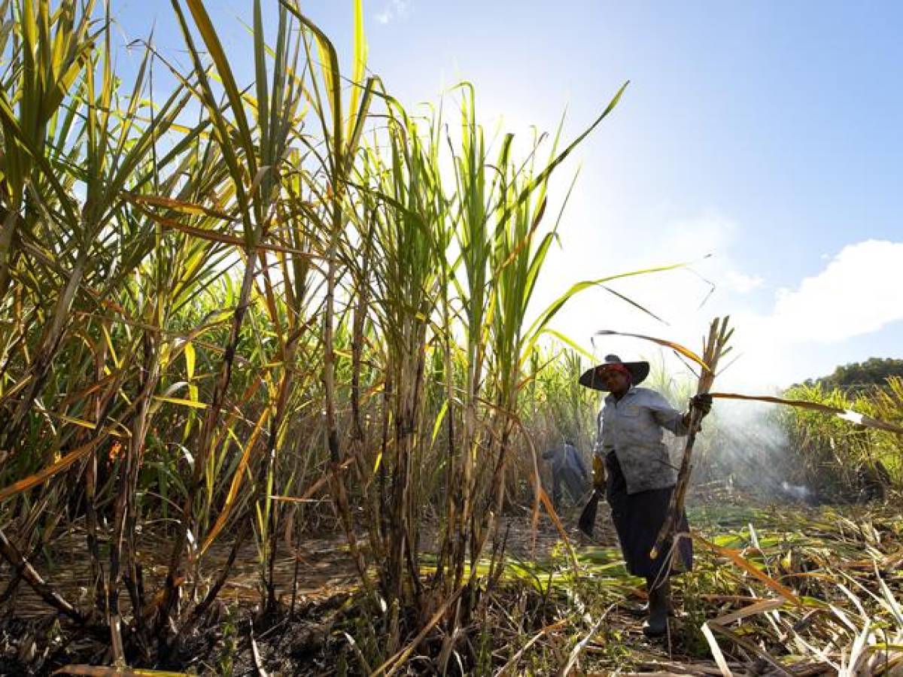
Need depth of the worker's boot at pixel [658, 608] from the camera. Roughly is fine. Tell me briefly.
Roughly 433 cm.
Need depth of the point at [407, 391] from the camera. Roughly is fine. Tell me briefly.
Roughly 321 cm.
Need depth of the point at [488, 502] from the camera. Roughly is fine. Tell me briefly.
Roughly 332 cm.
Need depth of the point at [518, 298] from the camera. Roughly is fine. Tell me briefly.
Roughly 324 cm.
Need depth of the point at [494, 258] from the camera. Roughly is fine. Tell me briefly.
Roughly 330 cm.
